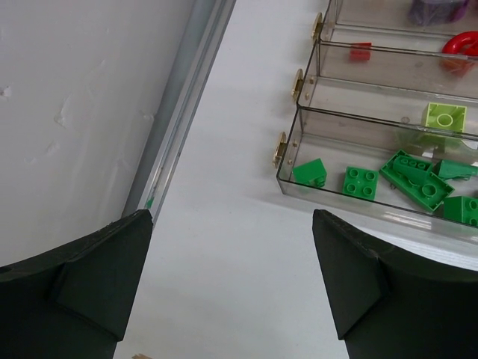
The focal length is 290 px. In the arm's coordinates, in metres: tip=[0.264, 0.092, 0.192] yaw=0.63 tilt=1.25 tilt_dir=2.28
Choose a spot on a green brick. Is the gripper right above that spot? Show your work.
Green brick: at (361, 181)
Spot straight below the gripper: (273, 255)
Offset right in the picture ≈ 0.096 m
Offset up in the picture ≈ 0.069 m
Picture right, in the arm's axes = (cos(yaw), sin(yaw)) = (cos(0.63), sin(0.63)) = (0.808, 0.589)
Picture up, in the arm's axes = (-sin(yaw), cos(yaw)) = (-0.589, 0.808)
Move = offset right * picture right + offset up * picture up = 0.096 * (0.808, 0.589) + 0.069 * (-0.589, 0.808) = (0.037, 0.112) m
New position = tip + move = (0.264, 0.092) + (0.037, 0.112) = (0.301, 0.204) m
Distance to move = sqrt(0.037^2 + 0.112^2) = 0.118 m
Lined up (within 0.02 m)? 0.118 >= 0.02, so no
